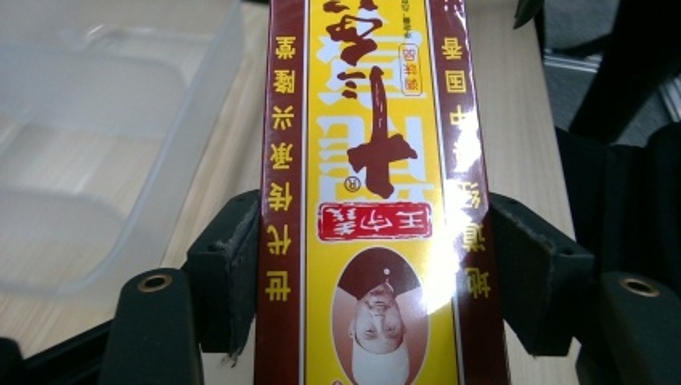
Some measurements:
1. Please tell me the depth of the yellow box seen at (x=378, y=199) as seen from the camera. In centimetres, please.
8.6
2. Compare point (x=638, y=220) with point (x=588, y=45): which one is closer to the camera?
point (x=638, y=220)
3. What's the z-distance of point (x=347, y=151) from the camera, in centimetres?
8.9
